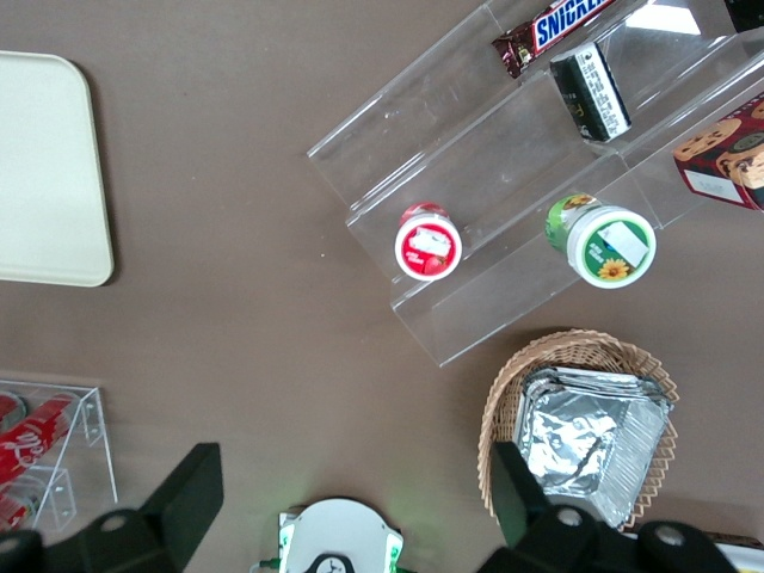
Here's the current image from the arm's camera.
How wide should I open the fingers to get around the green gum at (x=599, y=245)? Tell me briefly.
Answer: Edge to edge, the green gum at (x=599, y=245) spans 2.1 in.
Give me the direct distance from the red canister at (x=427, y=241) to the beige tray at (x=48, y=167). Answer in a sentence.
Answer: distance from the red canister at (x=427, y=241) to the beige tray at (x=48, y=167) is roughly 18.7 in
Which of the beige tray at (x=48, y=167) and the green gum at (x=599, y=245) is at the front, depth-wise? Answer in a sentence.
Answer: Checking the beige tray at (x=48, y=167) against the green gum at (x=599, y=245), the one with less depth is the green gum.
